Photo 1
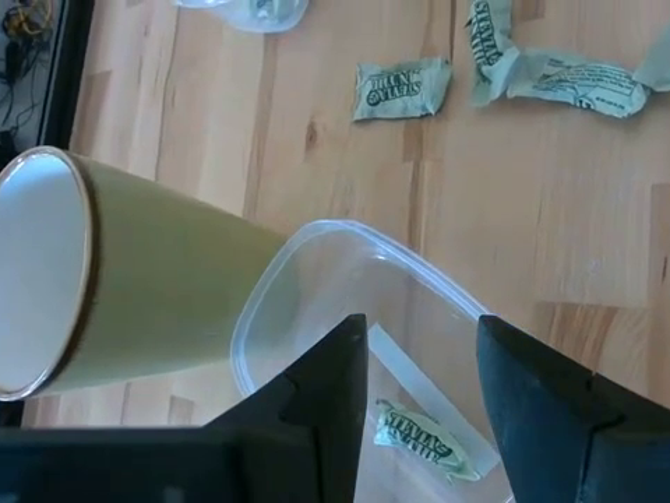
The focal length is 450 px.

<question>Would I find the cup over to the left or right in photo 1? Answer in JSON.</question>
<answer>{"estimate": "left"}</answer>
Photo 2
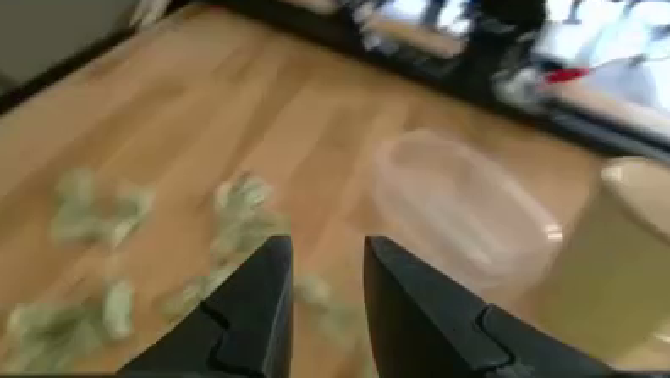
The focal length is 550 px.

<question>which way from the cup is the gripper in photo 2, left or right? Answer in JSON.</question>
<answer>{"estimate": "left"}</answer>
